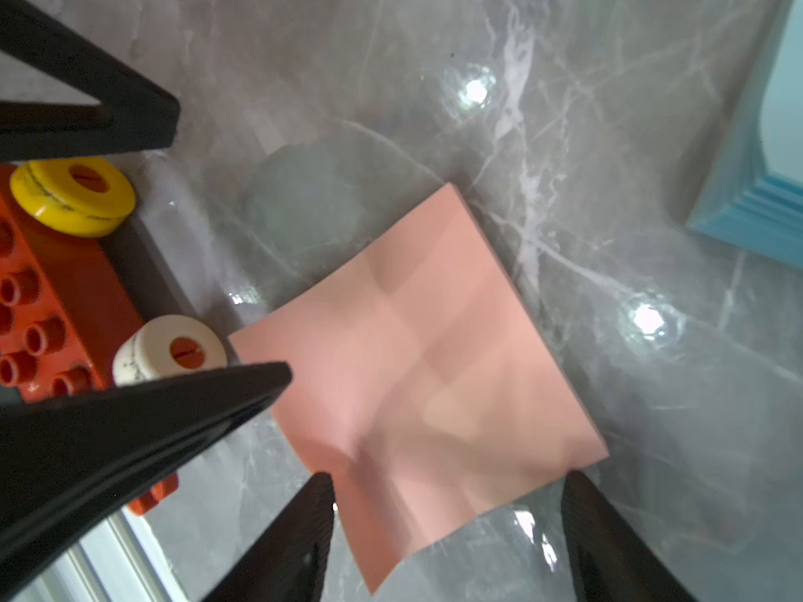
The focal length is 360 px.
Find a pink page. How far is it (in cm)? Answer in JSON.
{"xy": [429, 403], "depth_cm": 10.5}
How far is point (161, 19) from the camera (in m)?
0.125
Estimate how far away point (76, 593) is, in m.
0.153
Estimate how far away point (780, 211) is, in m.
0.070
